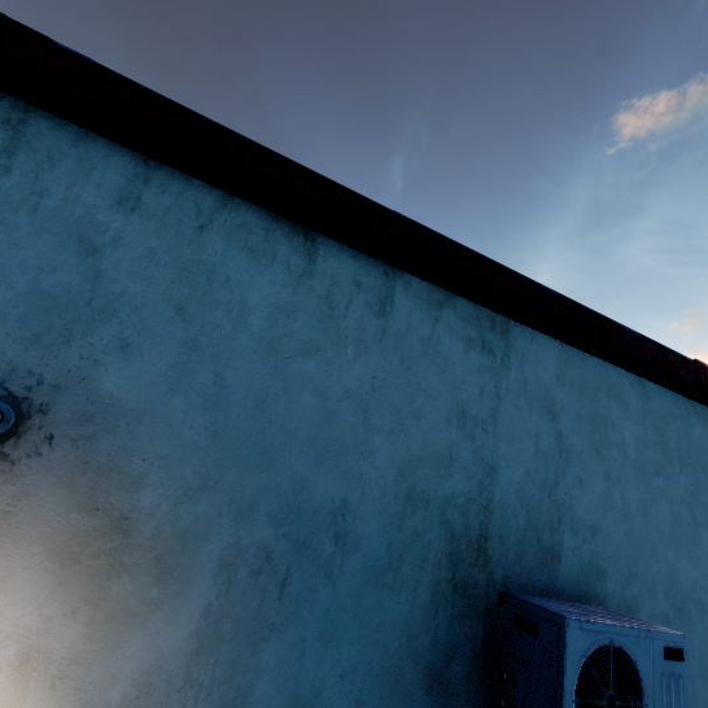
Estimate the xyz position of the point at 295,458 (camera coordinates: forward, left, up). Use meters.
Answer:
(1.78, 0.26, -0.45)

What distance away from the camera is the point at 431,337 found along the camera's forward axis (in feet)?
7.31

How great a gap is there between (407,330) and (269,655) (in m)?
1.54

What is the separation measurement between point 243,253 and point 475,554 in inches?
71.9

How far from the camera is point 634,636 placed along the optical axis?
5.91 feet

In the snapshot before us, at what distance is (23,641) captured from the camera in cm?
129

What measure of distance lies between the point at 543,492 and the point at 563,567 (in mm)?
402

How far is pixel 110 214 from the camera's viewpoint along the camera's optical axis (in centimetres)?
169

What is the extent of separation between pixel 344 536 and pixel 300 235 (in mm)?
1411

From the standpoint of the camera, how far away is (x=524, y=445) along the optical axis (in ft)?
7.66

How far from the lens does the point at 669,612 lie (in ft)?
8.26

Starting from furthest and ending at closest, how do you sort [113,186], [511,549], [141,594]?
1. [511,549]
2. [113,186]
3. [141,594]

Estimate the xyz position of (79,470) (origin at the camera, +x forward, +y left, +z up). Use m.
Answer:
(1.45, 0.97, -0.41)

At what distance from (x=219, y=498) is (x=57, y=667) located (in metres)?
0.69

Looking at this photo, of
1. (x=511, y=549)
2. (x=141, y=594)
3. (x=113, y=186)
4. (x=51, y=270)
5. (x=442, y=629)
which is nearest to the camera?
(x=141, y=594)

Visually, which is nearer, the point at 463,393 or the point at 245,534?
the point at 245,534

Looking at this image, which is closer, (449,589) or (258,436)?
(258,436)

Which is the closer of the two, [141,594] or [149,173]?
[141,594]

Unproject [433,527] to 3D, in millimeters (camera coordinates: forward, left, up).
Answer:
(1985, -380, -832)

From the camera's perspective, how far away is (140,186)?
5.78ft

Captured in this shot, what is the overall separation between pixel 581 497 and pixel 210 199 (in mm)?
2560

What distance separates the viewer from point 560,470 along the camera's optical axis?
2.41 meters

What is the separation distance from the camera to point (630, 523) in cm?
255
